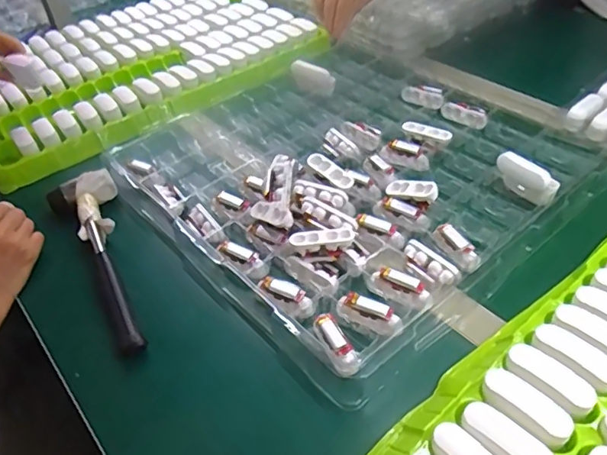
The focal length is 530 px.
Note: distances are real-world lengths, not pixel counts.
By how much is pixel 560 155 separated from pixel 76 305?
56.6cm

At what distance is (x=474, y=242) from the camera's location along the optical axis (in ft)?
1.781

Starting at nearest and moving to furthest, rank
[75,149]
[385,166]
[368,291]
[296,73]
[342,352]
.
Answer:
[342,352] < [368,291] < [385,166] < [75,149] < [296,73]

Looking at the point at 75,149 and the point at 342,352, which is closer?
the point at 342,352

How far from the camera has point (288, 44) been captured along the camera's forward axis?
85.0 centimetres

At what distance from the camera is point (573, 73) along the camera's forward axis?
2.871 ft

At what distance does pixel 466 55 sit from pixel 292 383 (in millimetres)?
609

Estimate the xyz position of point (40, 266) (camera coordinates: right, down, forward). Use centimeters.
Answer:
(-29.1, 4.3, 56.9)

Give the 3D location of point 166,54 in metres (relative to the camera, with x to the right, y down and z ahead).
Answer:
(-0.223, -0.280, 0.846)

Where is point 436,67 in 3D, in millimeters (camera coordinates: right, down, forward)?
(191, -231, 775)

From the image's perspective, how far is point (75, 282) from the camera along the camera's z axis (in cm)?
54.3

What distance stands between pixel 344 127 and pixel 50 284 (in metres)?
0.407

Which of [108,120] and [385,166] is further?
[108,120]

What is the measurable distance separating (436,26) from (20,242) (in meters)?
0.611

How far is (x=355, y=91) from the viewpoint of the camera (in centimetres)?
78.4

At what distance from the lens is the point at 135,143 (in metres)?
0.683

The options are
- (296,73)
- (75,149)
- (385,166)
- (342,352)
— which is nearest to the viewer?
(342,352)

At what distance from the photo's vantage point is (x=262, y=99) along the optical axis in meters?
0.757

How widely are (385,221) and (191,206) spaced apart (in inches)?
8.67

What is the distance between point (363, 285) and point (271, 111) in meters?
0.325

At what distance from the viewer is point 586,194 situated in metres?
0.587

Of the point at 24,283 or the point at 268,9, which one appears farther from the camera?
the point at 268,9

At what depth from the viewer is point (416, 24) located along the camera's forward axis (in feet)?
2.518
